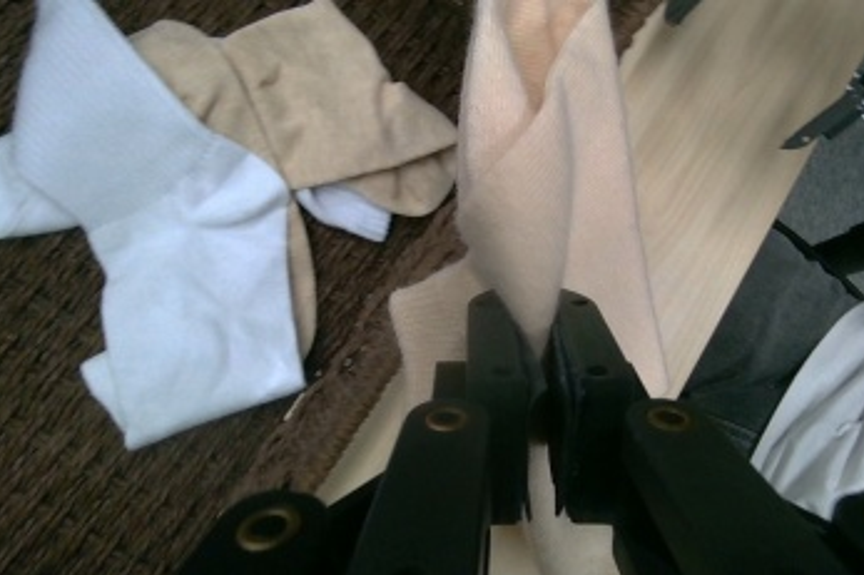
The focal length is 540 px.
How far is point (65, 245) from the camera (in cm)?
24.5
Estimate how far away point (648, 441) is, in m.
0.07
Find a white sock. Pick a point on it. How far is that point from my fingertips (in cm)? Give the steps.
Where the fingertips would meet: pixel (522, 334), depth ≈ 11.4 cm
White sock: pixel (337, 205), depth ≈ 26.6 cm
Forward = object depth − fingertip depth = 26.6 − 11.4 = 15.2 cm
Right of the fingertips ≈ -7.8 cm
Down from the fingertips ≈ -5.4 cm
Total distance = √(forward² + right² + down²) = √(15.2² + (-7.8)² + (-5.4)²) = 17.9 cm
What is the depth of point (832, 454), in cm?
37.3
